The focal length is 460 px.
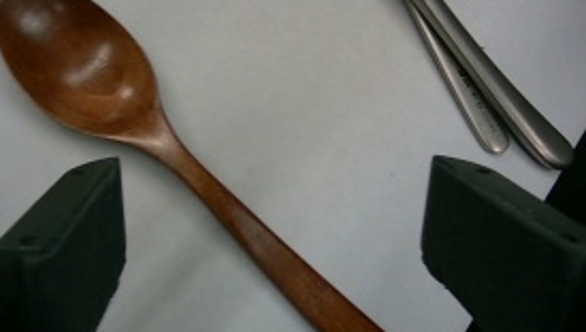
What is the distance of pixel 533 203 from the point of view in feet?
0.280

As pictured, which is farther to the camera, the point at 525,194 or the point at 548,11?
the point at 548,11

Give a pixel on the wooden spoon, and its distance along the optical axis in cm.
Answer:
(139,139), 15.0 cm

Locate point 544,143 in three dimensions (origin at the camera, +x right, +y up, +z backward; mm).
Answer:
(103, 10, -204)

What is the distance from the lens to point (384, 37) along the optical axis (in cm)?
20.7

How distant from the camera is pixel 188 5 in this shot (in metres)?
0.184

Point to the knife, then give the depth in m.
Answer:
(454, 35), 0.204 m

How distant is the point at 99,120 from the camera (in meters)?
0.148

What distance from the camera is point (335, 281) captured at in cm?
16.9

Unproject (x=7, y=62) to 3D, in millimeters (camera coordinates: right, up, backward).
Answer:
(-95, 34, -143)

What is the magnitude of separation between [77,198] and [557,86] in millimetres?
222

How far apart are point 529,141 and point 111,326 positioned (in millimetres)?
177

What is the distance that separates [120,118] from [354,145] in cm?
9.0

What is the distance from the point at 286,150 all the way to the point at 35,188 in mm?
91

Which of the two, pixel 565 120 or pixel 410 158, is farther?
pixel 565 120

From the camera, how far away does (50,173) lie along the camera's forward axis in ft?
0.492

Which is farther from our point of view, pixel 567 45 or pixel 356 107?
pixel 567 45

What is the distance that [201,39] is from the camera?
7.12 inches

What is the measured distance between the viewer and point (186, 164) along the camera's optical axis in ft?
0.503
